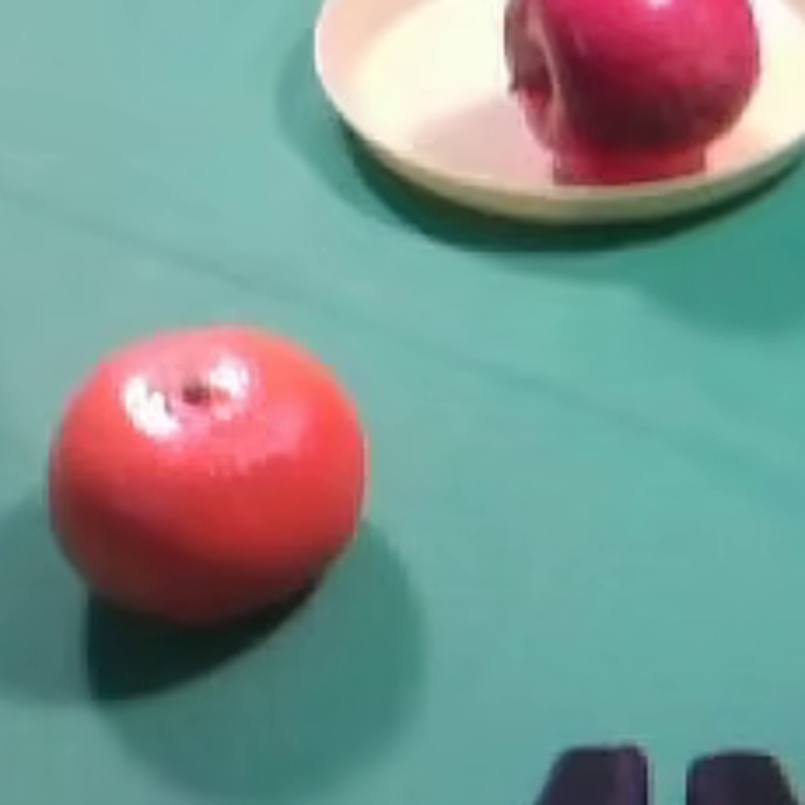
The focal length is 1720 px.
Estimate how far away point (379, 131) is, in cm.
50.0
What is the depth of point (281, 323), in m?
0.463
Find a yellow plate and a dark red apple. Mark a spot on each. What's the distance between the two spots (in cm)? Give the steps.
Yellow plate: at (411, 75), depth ≈ 52.8 cm
Dark red apple: at (628, 43), depth ≈ 45.6 cm
Difference across the image ≈ 6.7 cm
Depth difference = 52.8 - 45.6 = 7.2 cm
Distance = √(difference across the image² + depth difference²) = √(6.7² + 7.2²) = 9.8 cm
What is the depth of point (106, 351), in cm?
45.4
